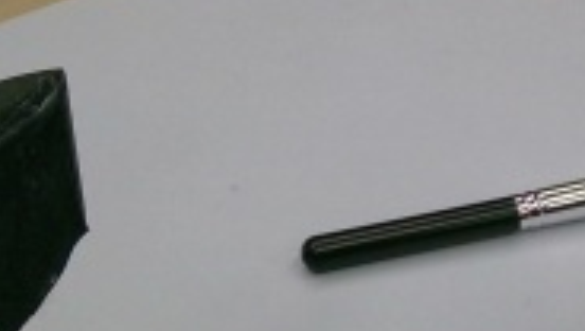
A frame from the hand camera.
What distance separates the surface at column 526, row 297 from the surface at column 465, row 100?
About 10.9 centimeters apart.
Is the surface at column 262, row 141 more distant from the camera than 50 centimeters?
No
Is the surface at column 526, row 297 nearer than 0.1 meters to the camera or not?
No
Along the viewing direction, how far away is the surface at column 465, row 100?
About 30.0 centimeters.
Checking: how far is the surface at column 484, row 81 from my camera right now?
I'd say 31.0 centimeters.
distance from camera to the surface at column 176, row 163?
29.6 centimeters.
